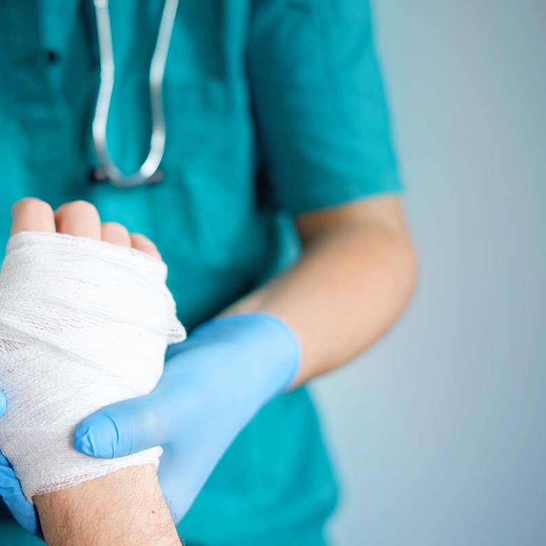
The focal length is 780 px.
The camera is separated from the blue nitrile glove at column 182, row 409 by 40 cm.
